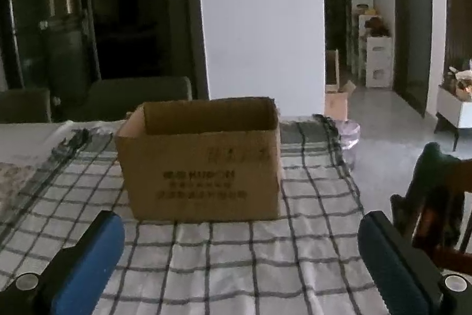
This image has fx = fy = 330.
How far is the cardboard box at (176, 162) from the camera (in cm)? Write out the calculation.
Actual size ≈ 22.5 cm
Opposite edges: (120, 165), (279, 157)
Size in pixels = √((279 − 120)² + (165 − 157)²) = 159 px
Depth = focal length × actual size ÷ size in pixels = 330 × 22.5 ÷ 159 = 46.7 cm
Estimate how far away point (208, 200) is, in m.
0.466
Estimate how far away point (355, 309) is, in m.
0.306
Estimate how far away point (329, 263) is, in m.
0.381
